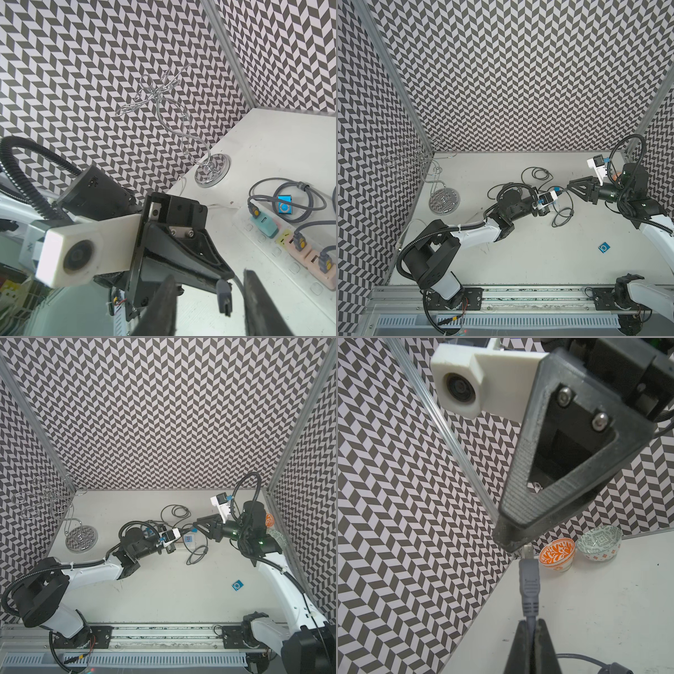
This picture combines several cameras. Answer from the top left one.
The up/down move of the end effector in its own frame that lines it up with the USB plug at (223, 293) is 0.022 m down.
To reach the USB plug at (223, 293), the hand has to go right.
